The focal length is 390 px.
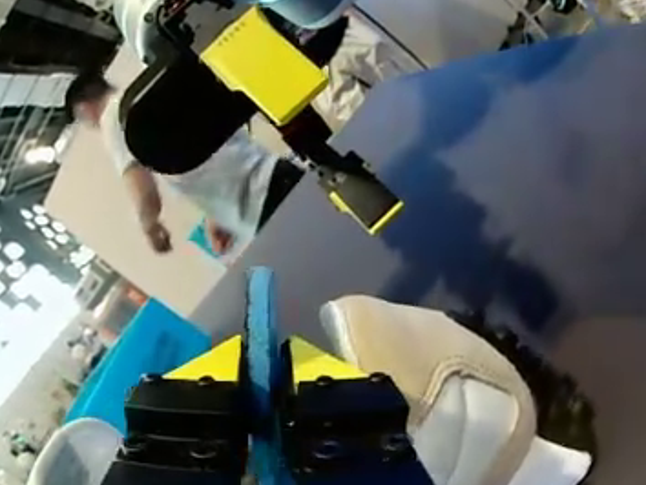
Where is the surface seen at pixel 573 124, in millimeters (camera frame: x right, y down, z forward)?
(190, -78, 233)

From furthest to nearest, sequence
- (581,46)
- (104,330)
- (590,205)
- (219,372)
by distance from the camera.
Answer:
(104,330) → (581,46) → (590,205) → (219,372)

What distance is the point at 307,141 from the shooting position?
0.743 feet

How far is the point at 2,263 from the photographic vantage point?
17.371 feet

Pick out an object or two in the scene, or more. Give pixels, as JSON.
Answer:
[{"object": "thin blue insole", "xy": [261, 299]}]

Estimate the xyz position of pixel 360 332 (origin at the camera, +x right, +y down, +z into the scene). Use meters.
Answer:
(0.011, 0.026, 0.108)

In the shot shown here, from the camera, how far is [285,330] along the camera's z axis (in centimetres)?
45.8

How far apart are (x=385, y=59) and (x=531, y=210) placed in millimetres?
1297

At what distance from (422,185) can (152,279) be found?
8.257 ft

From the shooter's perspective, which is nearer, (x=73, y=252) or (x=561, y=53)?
(x=561, y=53)

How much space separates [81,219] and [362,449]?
9.156 ft

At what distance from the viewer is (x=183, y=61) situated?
18.7 cm

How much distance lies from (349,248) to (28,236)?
7667 millimetres

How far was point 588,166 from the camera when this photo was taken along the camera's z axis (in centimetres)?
20.4

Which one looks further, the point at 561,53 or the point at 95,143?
the point at 95,143

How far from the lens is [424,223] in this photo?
1.152 feet

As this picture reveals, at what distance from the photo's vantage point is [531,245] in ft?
0.72

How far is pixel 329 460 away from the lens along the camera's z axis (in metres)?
0.07
